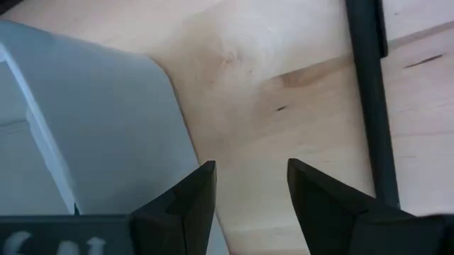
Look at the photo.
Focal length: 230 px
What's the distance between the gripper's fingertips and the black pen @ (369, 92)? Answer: 6.5 centimetres.
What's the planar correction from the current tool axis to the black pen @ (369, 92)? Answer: Right 5.3 centimetres, up 3.6 centimetres.
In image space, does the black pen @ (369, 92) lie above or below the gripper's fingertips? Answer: Above.
